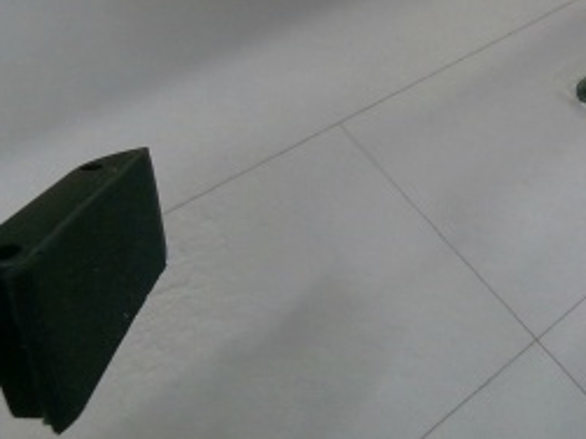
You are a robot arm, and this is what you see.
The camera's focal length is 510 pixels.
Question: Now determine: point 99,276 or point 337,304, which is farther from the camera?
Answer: Point 337,304

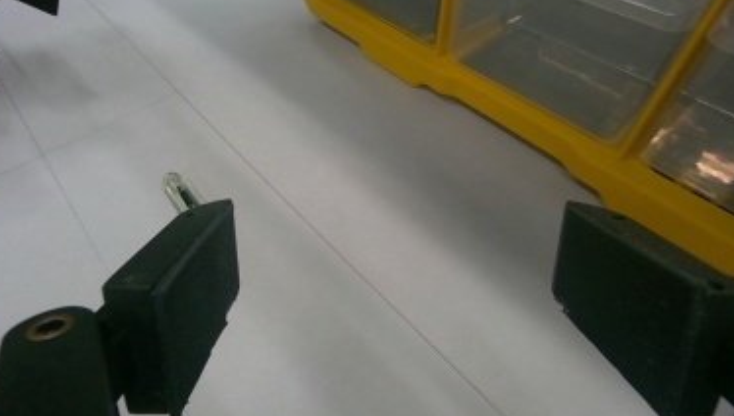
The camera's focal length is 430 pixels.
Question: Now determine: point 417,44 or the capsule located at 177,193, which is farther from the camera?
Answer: Point 417,44

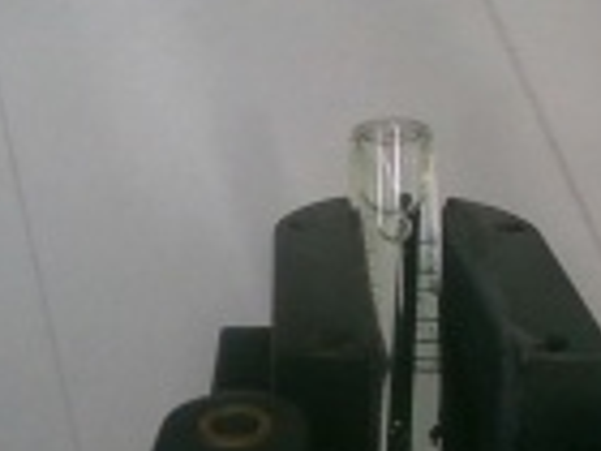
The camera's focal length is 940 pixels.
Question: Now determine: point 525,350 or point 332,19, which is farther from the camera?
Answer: Point 332,19

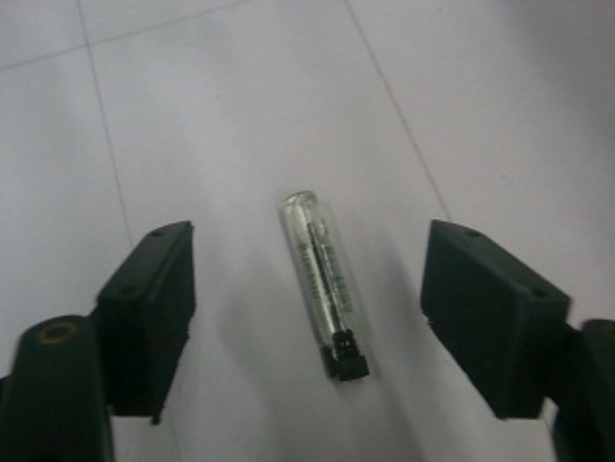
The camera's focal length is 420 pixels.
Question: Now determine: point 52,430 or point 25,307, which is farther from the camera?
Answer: Point 25,307

